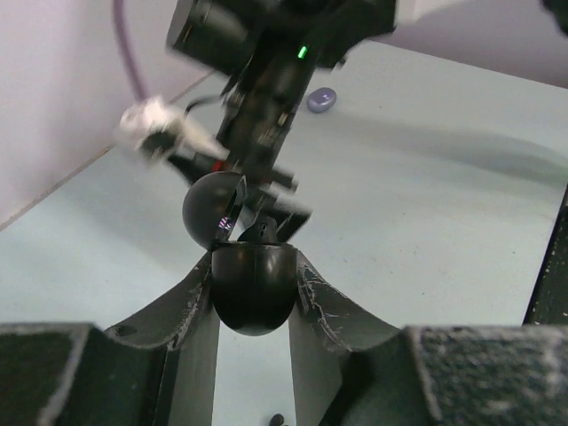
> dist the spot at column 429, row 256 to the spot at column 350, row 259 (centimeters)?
10.8 centimeters
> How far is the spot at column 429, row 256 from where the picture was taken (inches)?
Maybe 21.2 inches.
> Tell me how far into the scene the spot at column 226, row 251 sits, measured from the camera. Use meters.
It's roughly 0.109 meters from the lens.
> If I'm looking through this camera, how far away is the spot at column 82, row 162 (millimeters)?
Roughly 689 millimeters from the viewpoint.
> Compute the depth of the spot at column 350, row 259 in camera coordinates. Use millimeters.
About 539 millimeters.
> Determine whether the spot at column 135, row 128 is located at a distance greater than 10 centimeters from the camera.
Yes
